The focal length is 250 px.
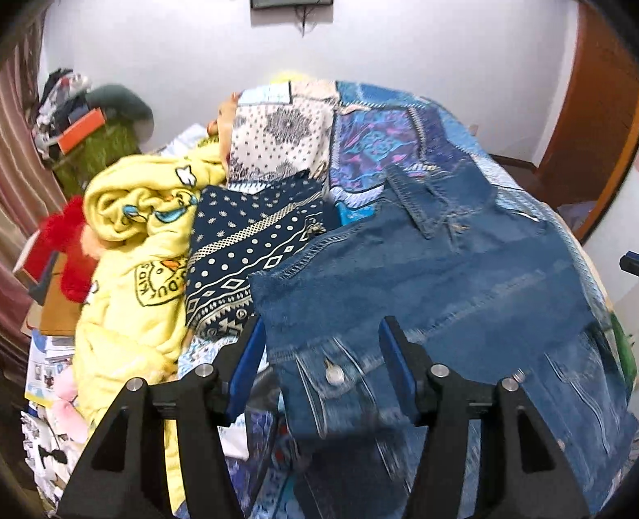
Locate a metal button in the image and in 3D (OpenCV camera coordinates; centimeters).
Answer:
(334, 376), at (1.3, 10.7, 21.2)

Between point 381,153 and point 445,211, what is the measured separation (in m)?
0.222

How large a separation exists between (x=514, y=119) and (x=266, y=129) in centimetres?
196.7

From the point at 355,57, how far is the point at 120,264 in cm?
140.3

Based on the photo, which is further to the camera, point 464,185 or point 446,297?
point 464,185

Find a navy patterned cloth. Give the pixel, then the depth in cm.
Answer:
(247, 249), 31.3 cm

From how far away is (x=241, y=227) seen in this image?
330 millimetres

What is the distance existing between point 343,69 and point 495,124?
3.955 ft

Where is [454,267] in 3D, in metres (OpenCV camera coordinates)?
(0.161, 0.009, 0.268)

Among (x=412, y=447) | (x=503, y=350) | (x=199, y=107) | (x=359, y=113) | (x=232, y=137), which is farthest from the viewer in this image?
(x=199, y=107)

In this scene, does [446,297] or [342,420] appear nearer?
[342,420]

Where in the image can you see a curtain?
(17, 159)

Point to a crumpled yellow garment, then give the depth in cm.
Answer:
(134, 257), 29.3 cm

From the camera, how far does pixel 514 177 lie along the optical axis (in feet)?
4.777

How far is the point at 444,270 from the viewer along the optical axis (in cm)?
27.1

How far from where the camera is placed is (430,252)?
277mm

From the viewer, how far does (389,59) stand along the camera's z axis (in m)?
1.017

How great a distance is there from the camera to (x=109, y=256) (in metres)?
0.300

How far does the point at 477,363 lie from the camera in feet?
0.633

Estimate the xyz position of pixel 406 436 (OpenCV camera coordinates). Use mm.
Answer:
(75, 154, 167)

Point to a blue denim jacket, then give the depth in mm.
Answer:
(443, 281), 264 mm

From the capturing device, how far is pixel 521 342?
0.653 feet
